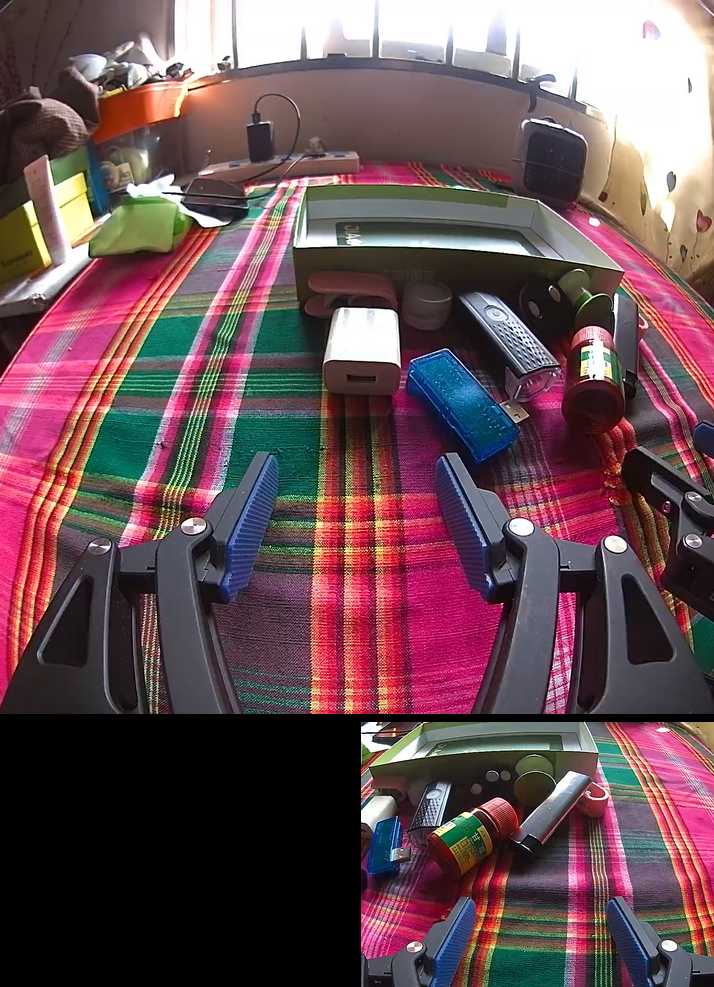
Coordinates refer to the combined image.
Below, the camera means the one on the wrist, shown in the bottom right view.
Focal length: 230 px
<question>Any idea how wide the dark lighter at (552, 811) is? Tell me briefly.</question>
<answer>Something like 0.020 metres.</answer>
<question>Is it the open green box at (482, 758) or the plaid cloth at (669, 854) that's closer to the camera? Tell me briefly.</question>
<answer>The plaid cloth is closer to the camera.</answer>
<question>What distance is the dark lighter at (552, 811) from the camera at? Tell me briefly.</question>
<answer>0.153 metres from the camera.</answer>
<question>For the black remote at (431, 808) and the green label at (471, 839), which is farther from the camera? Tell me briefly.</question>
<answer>Looks like the black remote.</answer>
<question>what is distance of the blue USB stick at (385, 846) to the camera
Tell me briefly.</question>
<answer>It's 0.138 metres away.</answer>
